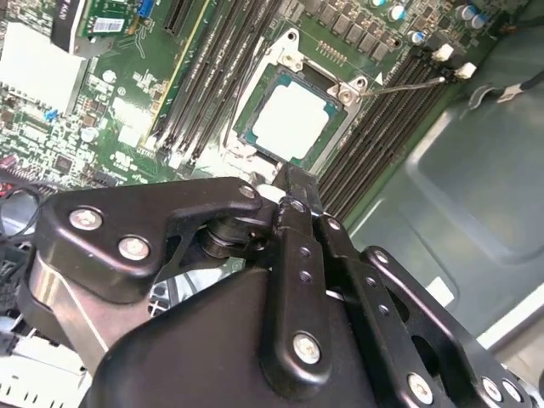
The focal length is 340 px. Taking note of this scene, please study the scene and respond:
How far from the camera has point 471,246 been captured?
17.2 centimetres

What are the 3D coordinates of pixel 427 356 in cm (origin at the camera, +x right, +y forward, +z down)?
(4.5, 9.7, 4.5)

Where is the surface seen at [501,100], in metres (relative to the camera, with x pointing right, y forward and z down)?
(0.139, 0.200, -0.061)

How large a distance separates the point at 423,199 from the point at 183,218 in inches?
7.16

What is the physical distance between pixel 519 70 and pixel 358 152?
107 millimetres

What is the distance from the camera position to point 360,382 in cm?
6.8

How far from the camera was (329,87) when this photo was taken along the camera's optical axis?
0.757 feet

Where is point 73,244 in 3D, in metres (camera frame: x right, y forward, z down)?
(-0.038, 0.064, 0.008)

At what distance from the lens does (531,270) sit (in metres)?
0.137

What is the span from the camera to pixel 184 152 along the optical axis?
0.803 feet

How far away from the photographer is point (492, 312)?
0.141 meters

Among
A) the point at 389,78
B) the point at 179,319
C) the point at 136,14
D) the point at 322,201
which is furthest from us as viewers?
the point at 322,201

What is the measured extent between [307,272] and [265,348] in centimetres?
2.6

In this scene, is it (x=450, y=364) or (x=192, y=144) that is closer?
(x=450, y=364)

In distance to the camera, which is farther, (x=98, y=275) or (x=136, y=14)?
(x=136, y=14)

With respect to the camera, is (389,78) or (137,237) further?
(389,78)

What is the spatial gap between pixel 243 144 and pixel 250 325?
188 millimetres

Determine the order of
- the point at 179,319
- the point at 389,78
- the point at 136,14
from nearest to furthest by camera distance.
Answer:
the point at 179,319, the point at 136,14, the point at 389,78

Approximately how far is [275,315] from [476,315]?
0.410 feet

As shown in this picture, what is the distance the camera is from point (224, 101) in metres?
0.234

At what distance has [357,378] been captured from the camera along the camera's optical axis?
6.9 cm

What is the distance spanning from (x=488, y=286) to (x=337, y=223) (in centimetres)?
8.1

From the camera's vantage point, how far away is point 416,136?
250mm
